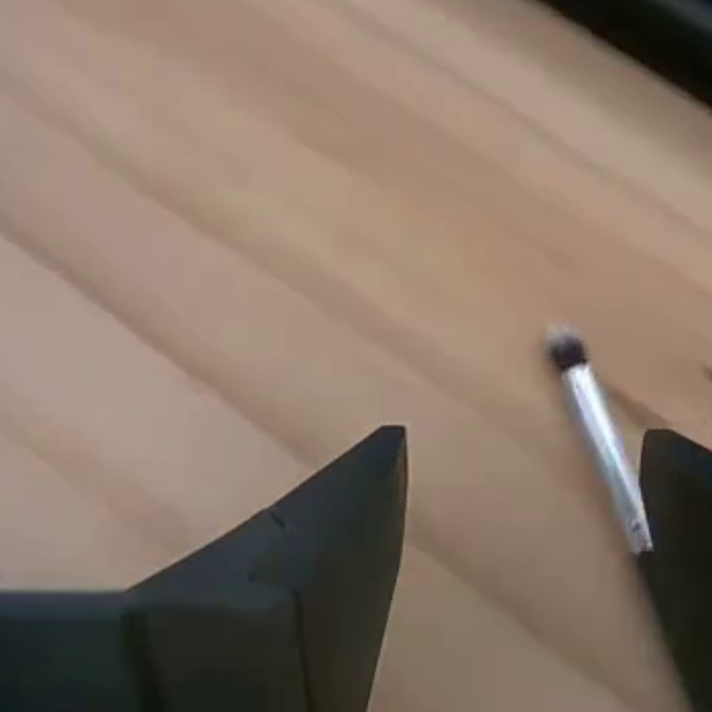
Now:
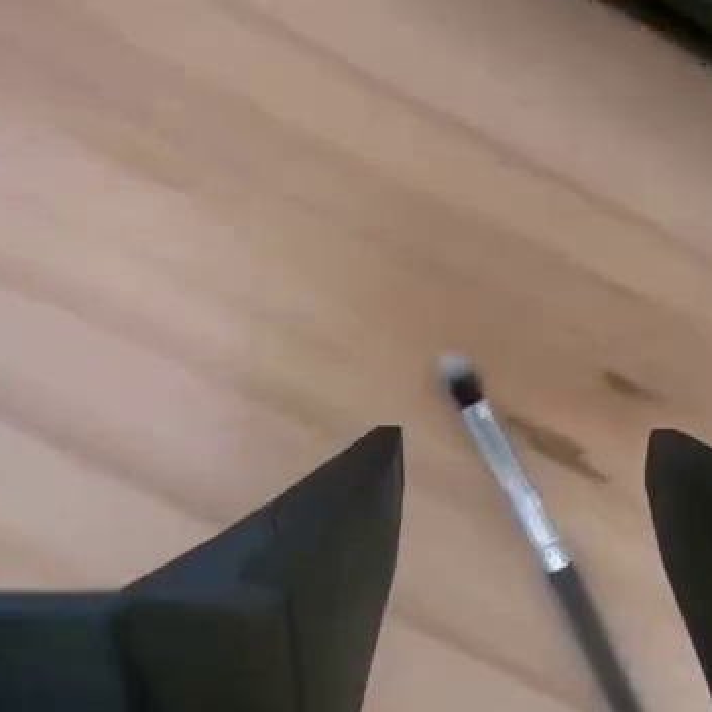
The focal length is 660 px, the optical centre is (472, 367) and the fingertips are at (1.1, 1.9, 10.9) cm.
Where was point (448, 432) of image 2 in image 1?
[551, 394]
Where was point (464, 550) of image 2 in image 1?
[555, 519]
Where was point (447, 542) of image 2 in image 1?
[542, 509]
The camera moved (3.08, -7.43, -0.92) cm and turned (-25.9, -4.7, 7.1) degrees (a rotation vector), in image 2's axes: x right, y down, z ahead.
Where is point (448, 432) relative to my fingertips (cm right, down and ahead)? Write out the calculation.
In image 1: (551, 394)
Lens distortion: small
Without the rotation = (551, 394) rotated by (25.9, 4.7, -7.1) degrees = (601, 63)
Parallax in y = 63 - 432 = -369 px
Pixels from centre = 63 - 367 = -304 px
Depth = (focal length * move down - pixels from centre * move ahead) / parallax = (660 * (-7.43) - (-304) * (-0.92)) / (-369) = (-4903.8 - 279.68) / (-369) = -5183.48 / (-369) = 14.0 cm
Right of the camera = (x - centre x) * depth / focal length = (448 - 472) * 14.0 / 660 = -0.5 cm
Down from the camera = (y - centre y) * depth / focal length = (432 - 367) * 14.0 / 660 = 1.4 cm
From the fingertips = (right, down, depth) - fingertips = (-0.5, 1.4, 14.0) - (1.1, 1.9, 10.9) = (-1.6, -0.5, 3.1) cm
Between the fingers? no
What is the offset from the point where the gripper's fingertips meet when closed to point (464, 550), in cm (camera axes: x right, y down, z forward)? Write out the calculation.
In image 1: (555, 519)
Lens distortion: small
Without the rotation = (555, 519) rotated by (25.9, 4.7, -7.1) degrees = (611, 201)
Parallax in y = 201 - 550 = -349 px
Pixels from centre = 201 - 367 = -166 px
Depth = (focal length * move down - pixels from centre * move ahead) / parallax = (660 * (-7.43) - (-166) * (-0.92)) / (-349) = (-4903.8 - 152.72) / (-349) = -5056.52 / (-349) = 14.5 cm
Right of the camera = (x - centre x) * depth / focal length = (464 - 472) * 14.5 / 660 = -0.2 cm
Down from the camera = (y - centre y) * depth / focal length = (550 - 367) * 14.5 / 660 = 4.0 cm
From the fingertips = (right, down, depth) - fingertips = (-0.2, 4.0, 14.5) - (1.1, 1.9, 10.9) = (-1.3, 2.1, 3.6) cm
Between the fingers? no
